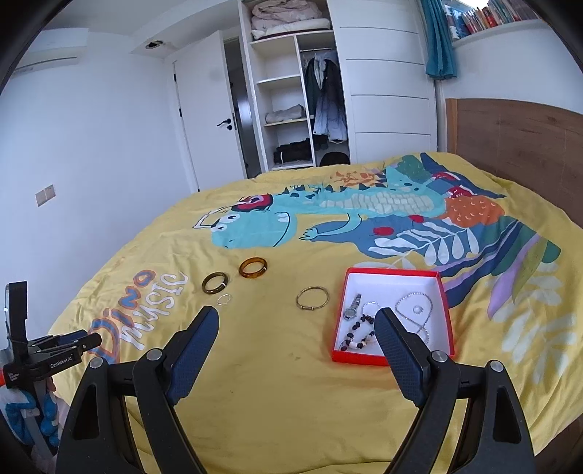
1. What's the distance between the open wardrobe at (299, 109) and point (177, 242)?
Straight line: 145.8 cm.
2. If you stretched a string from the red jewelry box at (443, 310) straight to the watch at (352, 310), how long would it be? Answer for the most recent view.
Approximately 18.3 cm.
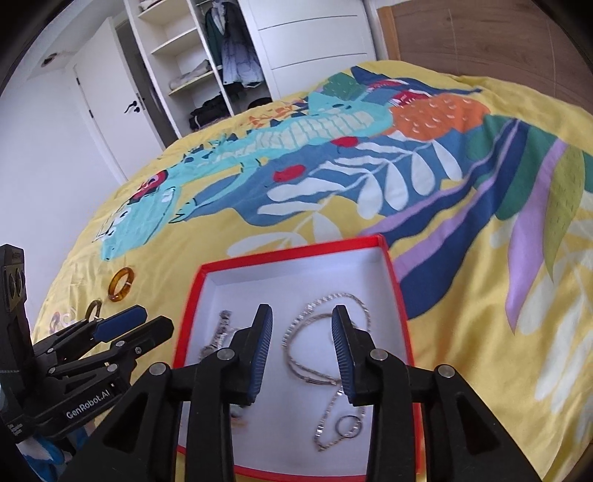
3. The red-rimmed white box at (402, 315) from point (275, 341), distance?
Around 11.9 cm.
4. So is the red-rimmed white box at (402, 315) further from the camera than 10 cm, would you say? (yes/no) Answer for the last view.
yes
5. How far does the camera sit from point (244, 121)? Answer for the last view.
88.1 cm.
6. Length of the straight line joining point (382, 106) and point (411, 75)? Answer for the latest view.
Just about 22.5 cm.
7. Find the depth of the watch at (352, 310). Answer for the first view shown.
It's 41.9 cm away.
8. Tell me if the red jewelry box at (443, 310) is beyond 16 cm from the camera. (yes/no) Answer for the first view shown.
yes
